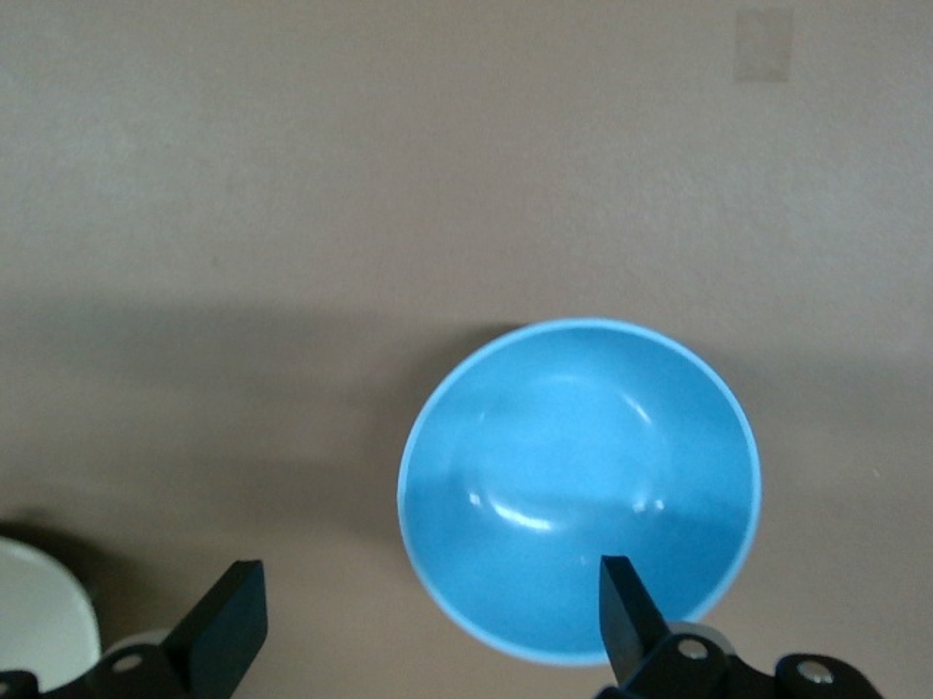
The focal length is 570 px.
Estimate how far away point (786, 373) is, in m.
0.25
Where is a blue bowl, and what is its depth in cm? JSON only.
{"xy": [583, 482], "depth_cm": 25.4}
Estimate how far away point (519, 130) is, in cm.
23.5
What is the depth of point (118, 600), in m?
0.27
